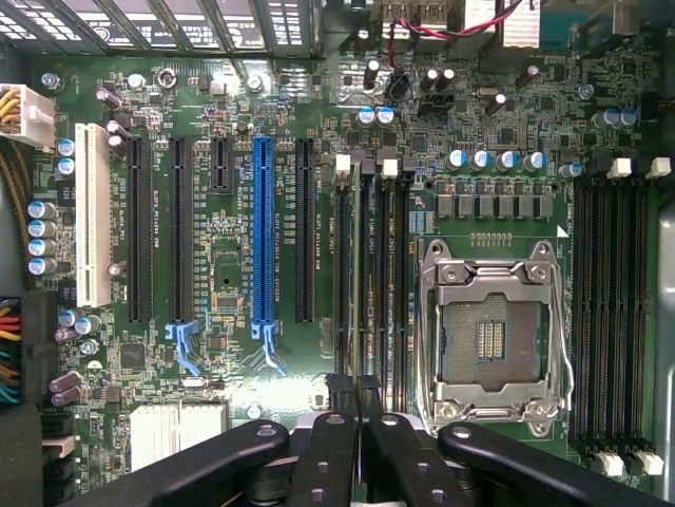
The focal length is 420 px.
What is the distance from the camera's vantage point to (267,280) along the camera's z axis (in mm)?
205

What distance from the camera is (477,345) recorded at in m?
0.212

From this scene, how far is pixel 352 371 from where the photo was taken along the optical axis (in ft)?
0.658

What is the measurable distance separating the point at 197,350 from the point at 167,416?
0.113 feet

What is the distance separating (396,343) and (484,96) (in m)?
0.134

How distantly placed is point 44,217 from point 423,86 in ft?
0.647

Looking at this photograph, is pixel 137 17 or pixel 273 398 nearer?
pixel 137 17

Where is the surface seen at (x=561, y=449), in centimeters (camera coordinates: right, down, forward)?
(11.9, 10.1, 21.8)

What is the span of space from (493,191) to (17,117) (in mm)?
224

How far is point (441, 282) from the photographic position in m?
0.209

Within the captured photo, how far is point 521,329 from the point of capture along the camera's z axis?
0.698ft

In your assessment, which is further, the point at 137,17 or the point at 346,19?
the point at 346,19

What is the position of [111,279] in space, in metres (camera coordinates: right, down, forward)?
(-0.112, 0.010, 0.206)

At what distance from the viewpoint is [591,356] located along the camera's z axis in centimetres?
21.6

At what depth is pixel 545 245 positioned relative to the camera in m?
0.215

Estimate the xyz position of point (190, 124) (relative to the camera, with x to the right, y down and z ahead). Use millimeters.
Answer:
(-73, -67, 207)

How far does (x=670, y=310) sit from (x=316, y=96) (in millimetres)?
213

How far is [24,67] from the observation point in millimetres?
201

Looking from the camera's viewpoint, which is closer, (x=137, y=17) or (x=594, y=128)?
(x=137, y=17)

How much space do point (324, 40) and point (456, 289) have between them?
0.461 feet

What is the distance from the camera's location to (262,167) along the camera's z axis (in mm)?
201
